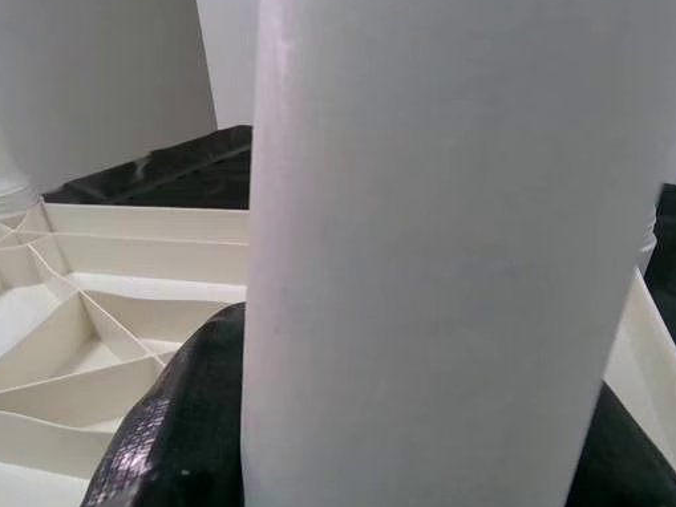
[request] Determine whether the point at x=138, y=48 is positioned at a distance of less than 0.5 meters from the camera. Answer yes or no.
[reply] No.
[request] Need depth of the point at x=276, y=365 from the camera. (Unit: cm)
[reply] 5.2 centimeters.
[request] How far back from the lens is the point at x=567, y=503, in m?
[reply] 0.059 meters.
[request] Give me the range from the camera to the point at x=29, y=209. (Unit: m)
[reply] 0.411 meters.
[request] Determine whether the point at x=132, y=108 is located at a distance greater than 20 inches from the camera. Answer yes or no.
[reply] Yes.
